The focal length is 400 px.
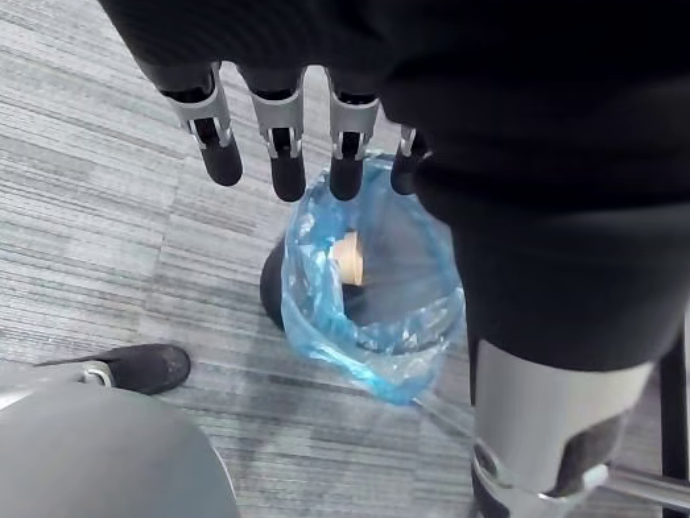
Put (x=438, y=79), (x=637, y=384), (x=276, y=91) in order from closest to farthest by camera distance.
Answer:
1. (x=438, y=79)
2. (x=637, y=384)
3. (x=276, y=91)

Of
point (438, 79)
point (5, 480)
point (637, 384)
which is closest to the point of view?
point (438, 79)

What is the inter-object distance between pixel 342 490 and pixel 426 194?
2.114 ft

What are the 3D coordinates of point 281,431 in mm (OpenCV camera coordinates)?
(-91, 247, 585)

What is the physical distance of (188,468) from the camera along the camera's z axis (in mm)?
182

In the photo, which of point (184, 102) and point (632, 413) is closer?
point (184, 102)

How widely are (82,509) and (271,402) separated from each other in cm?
46.5

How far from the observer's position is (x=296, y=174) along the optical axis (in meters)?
0.169

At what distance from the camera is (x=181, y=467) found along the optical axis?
17.8cm

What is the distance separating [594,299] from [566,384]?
0.073 ft

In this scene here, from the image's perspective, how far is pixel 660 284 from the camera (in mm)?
59

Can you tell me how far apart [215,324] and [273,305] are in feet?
0.274

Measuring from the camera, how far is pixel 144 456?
16.9 centimetres

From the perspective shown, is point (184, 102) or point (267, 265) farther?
point (267, 265)

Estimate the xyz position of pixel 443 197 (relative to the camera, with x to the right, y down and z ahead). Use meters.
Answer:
(0.016, -0.010, 0.064)

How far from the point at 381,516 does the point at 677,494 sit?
0.390m

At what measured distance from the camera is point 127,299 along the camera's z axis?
53.6 centimetres

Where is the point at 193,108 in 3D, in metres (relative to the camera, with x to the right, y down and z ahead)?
(-0.048, -0.048, 0.128)

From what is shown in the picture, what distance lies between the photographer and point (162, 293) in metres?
0.552

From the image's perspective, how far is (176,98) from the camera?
12.1 cm

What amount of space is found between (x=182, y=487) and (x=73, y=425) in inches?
2.06

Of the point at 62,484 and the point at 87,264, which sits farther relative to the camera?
the point at 87,264

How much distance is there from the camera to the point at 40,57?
21.21 inches
